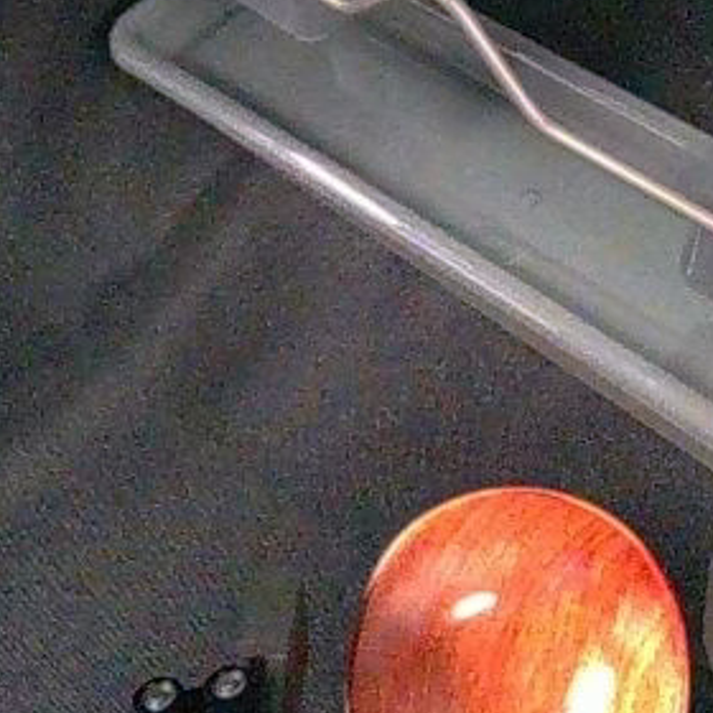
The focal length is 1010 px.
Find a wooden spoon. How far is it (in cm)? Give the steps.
Pixel: (523, 645)
Edge pixels: (353, 660), (686, 641)
Apparent size = √((686 − 353)² + (660 − 641)²) = 334 px
Physical size ≈ 5.8 cm
Distance = focal length × physical size ÷ apparent size = 1010 × 5.8 ÷ 334 = 17.5 cm
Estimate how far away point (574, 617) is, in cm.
17.6
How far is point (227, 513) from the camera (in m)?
0.212
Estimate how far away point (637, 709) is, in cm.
16.8
